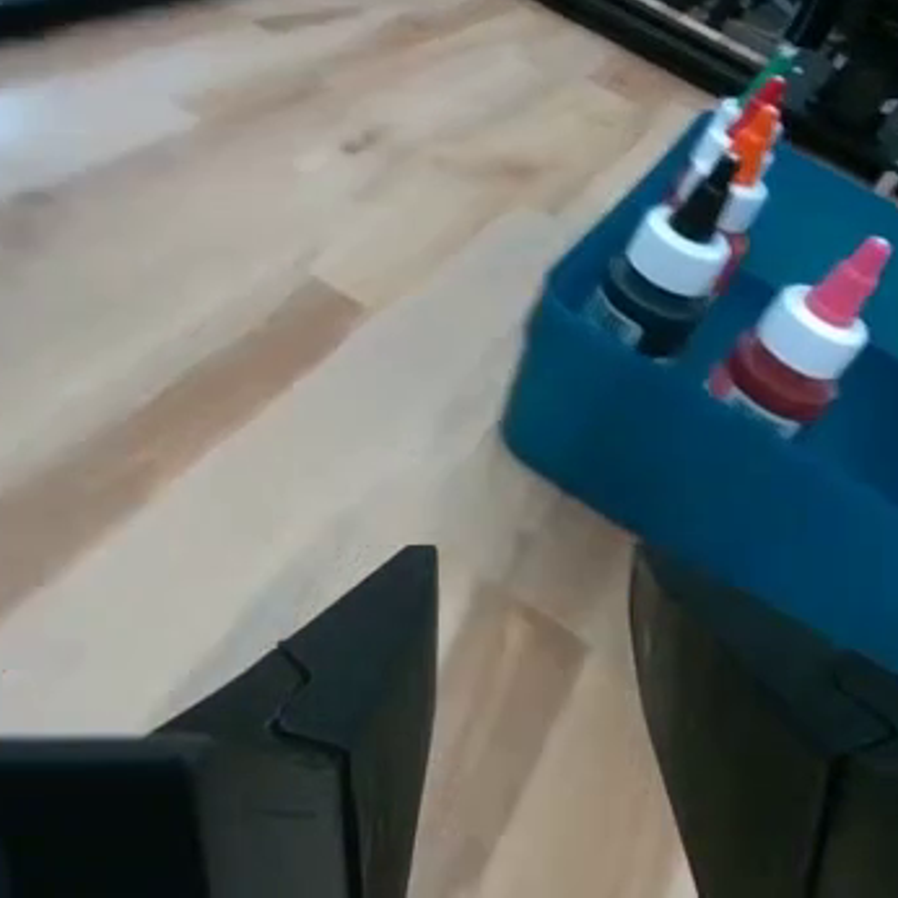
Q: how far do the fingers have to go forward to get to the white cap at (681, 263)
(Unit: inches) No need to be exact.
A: 6
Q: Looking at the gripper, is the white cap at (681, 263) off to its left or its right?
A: right
